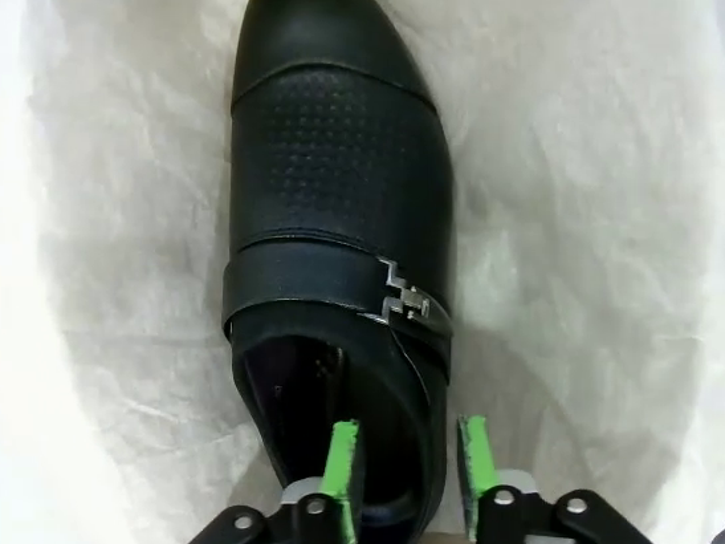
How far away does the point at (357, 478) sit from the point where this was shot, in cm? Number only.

12.0

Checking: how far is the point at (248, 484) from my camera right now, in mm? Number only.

213

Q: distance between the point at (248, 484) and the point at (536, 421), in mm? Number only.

147

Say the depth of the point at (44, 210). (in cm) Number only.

19.7

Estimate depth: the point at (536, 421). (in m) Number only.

0.223

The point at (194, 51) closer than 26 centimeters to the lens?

Yes

